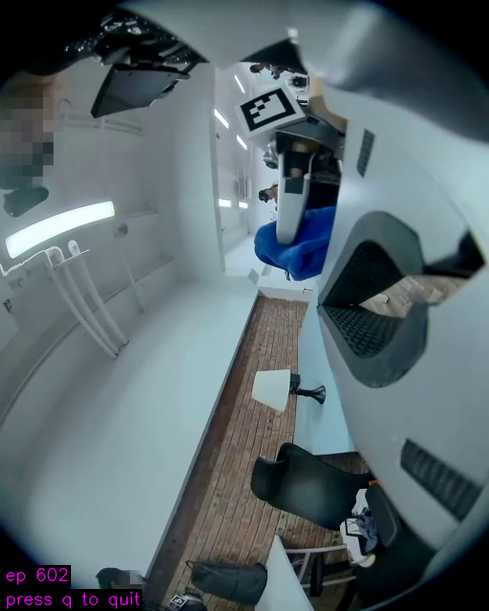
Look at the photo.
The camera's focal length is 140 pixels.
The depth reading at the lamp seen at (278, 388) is 0.62 m.
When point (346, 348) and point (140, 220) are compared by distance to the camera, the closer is point (346, 348).
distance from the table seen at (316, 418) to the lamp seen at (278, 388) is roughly 0.33 m
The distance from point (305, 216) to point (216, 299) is 2.22 m.
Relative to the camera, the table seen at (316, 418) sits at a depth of 0.63 m.
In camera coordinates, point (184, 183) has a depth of 1.77 m.
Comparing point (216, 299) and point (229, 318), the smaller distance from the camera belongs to point (229, 318).
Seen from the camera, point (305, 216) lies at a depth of 0.15 m.
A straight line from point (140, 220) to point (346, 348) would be 2.86 m long.
